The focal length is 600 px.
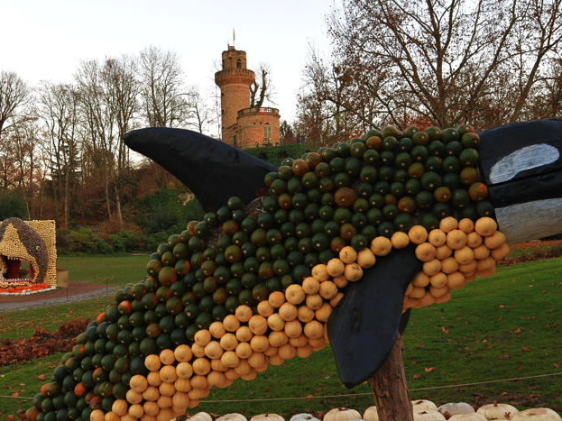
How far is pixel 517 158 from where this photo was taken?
3914 millimetres

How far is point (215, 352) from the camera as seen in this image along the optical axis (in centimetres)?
413

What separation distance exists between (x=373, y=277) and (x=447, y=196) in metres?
0.68

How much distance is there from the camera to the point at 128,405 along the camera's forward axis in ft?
14.1

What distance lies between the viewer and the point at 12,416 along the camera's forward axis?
282 inches

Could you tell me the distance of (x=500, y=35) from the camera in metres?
23.3

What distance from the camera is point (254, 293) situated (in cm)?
407

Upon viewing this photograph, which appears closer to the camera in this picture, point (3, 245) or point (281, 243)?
point (281, 243)

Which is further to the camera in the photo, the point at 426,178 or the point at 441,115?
the point at 441,115

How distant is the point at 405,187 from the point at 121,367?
2.38m

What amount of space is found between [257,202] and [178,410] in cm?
160

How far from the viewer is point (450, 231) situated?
384 centimetres

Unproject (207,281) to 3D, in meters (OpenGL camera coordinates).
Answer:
(-0.53, -0.50, -4.21)

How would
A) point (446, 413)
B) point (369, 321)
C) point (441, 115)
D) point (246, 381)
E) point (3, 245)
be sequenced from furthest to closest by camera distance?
1. point (3, 245)
2. point (441, 115)
3. point (246, 381)
4. point (446, 413)
5. point (369, 321)

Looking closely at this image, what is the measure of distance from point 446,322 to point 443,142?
329 inches

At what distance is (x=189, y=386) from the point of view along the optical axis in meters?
4.23

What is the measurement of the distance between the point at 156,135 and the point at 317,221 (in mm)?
1310

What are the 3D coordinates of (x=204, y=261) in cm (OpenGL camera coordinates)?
(-56, -37, -429)

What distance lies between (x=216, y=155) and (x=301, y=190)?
0.67m

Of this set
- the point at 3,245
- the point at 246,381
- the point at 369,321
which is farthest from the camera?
the point at 3,245

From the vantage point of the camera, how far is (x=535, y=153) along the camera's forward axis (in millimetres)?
3894

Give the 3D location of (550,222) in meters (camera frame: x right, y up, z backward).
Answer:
(1.61, -0.07, -3.93)
